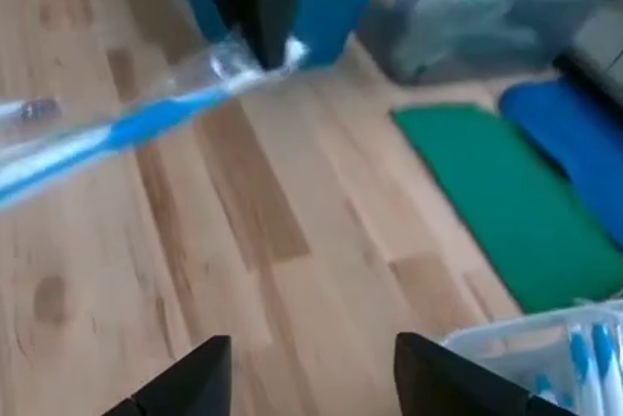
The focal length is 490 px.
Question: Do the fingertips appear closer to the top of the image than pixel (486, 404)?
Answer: Yes.

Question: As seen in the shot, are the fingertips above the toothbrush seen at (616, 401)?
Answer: Yes.

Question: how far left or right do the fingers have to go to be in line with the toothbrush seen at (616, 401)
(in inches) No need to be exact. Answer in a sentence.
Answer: My estimate is 5 inches right.

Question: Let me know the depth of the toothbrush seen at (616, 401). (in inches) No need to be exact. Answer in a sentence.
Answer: The camera is 7 inches from the toothbrush seen at (616, 401).

